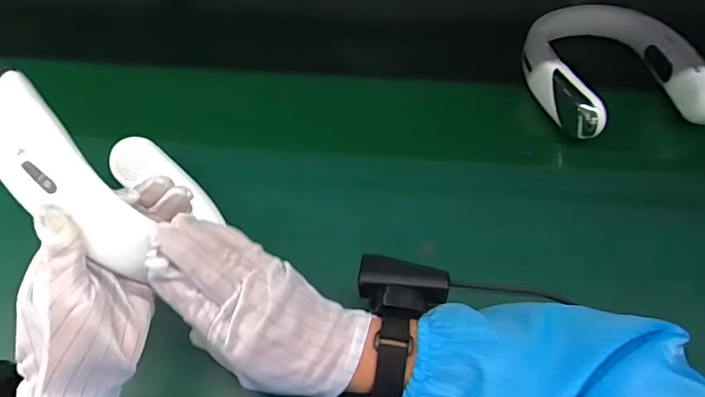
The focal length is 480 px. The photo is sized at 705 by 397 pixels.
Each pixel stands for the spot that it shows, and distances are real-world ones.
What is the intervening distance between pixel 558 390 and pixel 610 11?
0.497 meters

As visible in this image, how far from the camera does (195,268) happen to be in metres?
0.315

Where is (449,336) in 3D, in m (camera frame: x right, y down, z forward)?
(0.067, 0.095, 0.338)

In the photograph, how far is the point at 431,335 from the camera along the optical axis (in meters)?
0.346

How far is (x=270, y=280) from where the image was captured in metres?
0.349

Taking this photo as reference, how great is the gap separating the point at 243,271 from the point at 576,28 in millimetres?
531

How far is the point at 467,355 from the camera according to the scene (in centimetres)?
32.6

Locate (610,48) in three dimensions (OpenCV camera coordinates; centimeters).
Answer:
(33.4, -19.4, 62.3)

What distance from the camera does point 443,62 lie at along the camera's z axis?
1.223 m

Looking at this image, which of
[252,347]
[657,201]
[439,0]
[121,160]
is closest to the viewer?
[252,347]

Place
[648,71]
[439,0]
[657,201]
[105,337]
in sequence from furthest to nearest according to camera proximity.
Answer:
[439,0]
[657,201]
[648,71]
[105,337]

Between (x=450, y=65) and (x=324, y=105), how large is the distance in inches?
26.24

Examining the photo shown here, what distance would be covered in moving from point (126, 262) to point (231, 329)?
0.081 meters

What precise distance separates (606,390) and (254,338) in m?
0.226

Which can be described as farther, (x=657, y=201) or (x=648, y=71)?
(x=657, y=201)

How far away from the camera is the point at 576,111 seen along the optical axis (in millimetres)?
530

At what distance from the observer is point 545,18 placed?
1.961ft

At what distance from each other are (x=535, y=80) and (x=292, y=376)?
42.5 centimetres

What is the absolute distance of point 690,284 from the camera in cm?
52.1

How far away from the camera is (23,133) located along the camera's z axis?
31.2cm

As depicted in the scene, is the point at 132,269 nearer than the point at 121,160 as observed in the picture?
Yes

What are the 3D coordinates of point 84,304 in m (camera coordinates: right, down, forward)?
(-0.157, 0.062, 0.283)
